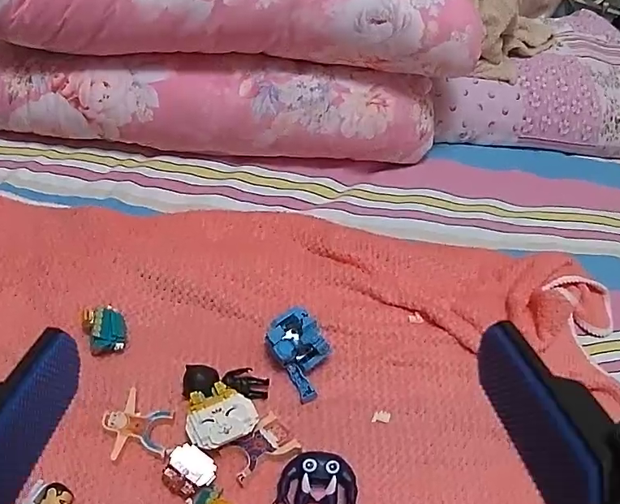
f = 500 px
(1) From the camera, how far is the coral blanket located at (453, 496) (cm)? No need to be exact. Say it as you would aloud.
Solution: Forty-two centimetres
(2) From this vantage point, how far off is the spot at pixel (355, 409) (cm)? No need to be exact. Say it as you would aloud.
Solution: Forty-seven centimetres
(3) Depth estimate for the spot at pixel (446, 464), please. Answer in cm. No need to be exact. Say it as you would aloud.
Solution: Forty-four centimetres
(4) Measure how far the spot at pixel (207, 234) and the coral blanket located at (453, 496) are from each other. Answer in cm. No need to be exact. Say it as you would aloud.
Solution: Thirty-eight centimetres
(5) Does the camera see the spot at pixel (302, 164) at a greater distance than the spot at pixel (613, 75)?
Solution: Nope
